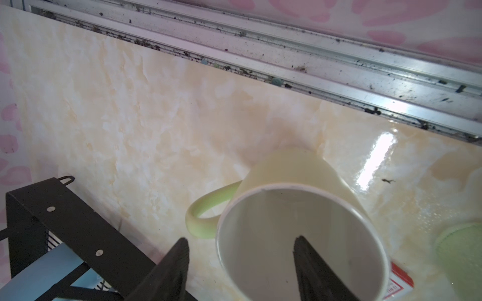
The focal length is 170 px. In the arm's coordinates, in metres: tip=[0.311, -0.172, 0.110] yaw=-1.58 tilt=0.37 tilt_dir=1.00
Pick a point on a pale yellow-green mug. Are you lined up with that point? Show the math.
Pale yellow-green mug: pixel (305, 183)
Spot straight below the gripper: (268, 175)
Error right in the picture ≈ 0.031 m
Error up in the picture ≈ 0.041 m, after correcting for the viewing angle (in raw pixels, the point is below the landing spot)
Picture right, in the arm's axes = (cos(yaw), sin(yaw)) = (cos(-1.58), sin(-1.58)) = (-0.009, -1.000)
Picture up, in the arm's axes = (-sin(yaw), cos(yaw)) = (1.000, -0.009)
Move = error right × picture right + error up × picture up = 0.031 × (-0.009, -1.000) + 0.041 × (1.000, -0.009) = (0.041, -0.031) m
Target = tip + move = (0.311, -0.172) + (0.041, -0.031) = (0.352, -0.203) m
Distance to move = √(0.041² + (-0.031)²) = 0.051 m
Lined up (within 0.02 m)? 0.051 ≥ 0.02, so no
